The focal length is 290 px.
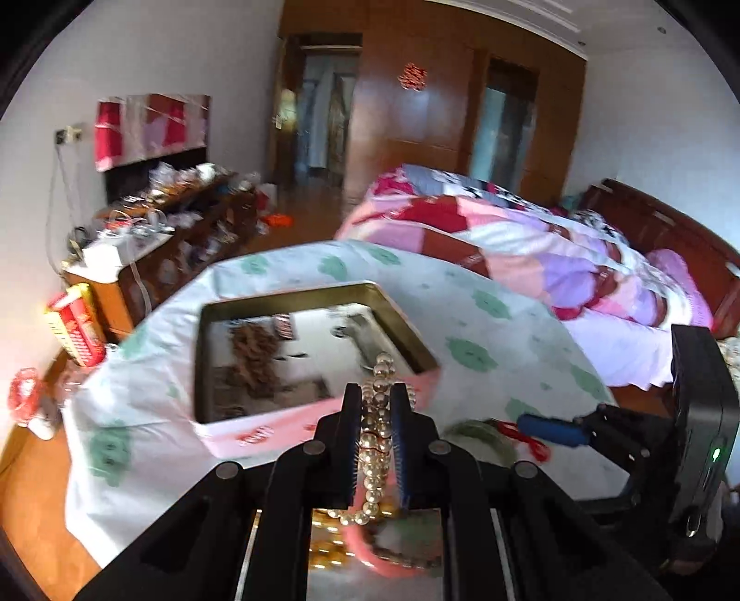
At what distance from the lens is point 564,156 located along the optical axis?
2354mm

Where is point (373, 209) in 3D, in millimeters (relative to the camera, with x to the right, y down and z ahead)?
(3, -438, 1084)

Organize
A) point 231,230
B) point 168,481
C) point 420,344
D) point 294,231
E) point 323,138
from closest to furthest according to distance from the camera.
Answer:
point 168,481, point 420,344, point 231,230, point 294,231, point 323,138

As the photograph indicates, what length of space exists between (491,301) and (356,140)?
3023 millimetres

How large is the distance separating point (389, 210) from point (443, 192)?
45.5 cm

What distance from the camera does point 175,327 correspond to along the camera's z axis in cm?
27.2

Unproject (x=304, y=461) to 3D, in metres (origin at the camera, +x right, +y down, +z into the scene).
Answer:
(-0.020, 0.040, 0.072)

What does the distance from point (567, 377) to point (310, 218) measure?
2628mm

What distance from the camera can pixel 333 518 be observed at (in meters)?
0.15

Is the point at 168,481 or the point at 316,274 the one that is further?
the point at 316,274

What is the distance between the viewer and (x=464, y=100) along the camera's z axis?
227.4 centimetres

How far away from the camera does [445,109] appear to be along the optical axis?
237.1cm

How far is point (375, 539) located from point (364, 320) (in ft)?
0.77

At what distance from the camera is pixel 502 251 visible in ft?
2.40

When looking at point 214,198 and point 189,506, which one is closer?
point 189,506

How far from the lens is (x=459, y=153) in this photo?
8.720 feet

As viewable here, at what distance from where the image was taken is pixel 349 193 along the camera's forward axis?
307.2 cm

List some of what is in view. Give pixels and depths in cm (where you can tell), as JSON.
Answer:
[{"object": "wooden floor", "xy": [27, 485]}, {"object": "cluttered wooden cabinet", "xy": [162, 230], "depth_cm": 96.8}, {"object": "pale pearl bead strand", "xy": [377, 444]}, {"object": "pink tin box", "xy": [259, 430], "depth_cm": 17.3}]
